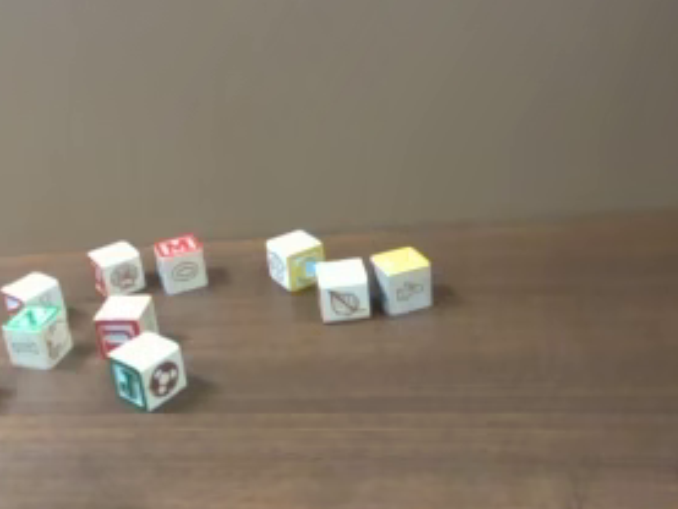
Which half of the picture would contain the red-faced cube near x=123, y=316, right or left, after a flip that keeps the left and right edges where they are? left
Suppose the lens faces north horizontally: is the pale wooden cube near x=145, y=360 more to the west or east of the image centre? west
